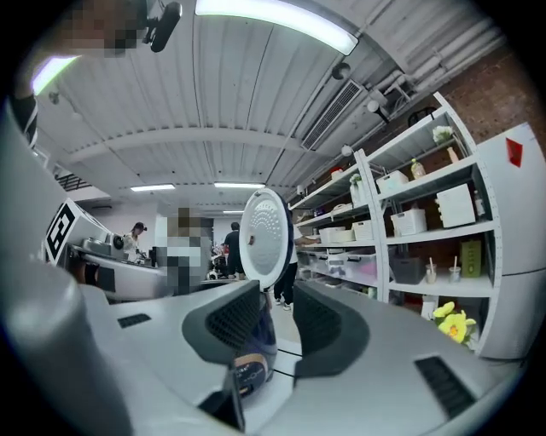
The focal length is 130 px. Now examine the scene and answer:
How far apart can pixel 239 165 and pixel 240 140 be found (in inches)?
39.02

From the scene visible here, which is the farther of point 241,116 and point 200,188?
point 200,188

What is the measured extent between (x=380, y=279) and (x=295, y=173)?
9.791ft

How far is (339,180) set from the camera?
5.036ft

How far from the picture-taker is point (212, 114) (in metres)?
1.397

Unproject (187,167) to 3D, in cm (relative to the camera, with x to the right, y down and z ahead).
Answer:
(-199.3, -116.8, 244.3)

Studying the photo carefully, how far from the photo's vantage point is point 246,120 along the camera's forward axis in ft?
5.253

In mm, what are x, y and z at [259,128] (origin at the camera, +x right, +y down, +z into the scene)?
(-259, -1442, 1780)

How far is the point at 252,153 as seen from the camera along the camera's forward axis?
2385 millimetres

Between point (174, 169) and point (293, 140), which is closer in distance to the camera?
point (293, 140)

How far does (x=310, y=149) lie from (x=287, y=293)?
237.2 cm

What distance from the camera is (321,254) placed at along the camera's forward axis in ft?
5.440

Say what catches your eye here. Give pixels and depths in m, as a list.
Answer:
- lid (266, 239): 0.332 m

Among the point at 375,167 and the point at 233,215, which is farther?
the point at 233,215

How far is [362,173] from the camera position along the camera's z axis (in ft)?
3.785

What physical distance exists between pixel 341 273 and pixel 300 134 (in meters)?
2.239

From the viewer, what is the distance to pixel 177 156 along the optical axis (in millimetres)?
2032

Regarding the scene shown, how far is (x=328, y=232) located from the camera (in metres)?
1.686
